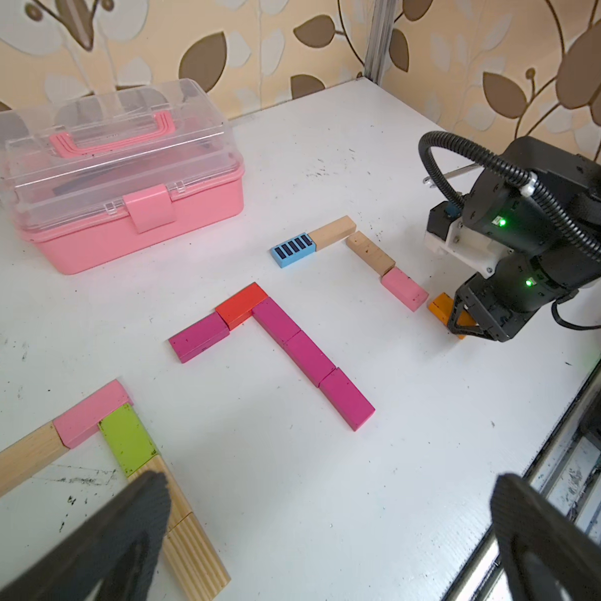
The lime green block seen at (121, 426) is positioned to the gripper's left.
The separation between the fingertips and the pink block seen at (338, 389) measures 268mm.
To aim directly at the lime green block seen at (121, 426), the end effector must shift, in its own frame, down.
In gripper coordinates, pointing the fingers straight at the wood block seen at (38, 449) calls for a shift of 264mm to the left and 160mm down.
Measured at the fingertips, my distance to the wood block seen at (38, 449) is 343mm.
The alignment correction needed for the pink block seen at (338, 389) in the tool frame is 7mm to the right and 155mm down.
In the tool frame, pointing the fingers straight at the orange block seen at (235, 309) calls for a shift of 115mm to the left and 102mm down.
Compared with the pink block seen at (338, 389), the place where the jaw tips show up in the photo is lower.
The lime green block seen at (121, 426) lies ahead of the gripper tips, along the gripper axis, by 169mm.
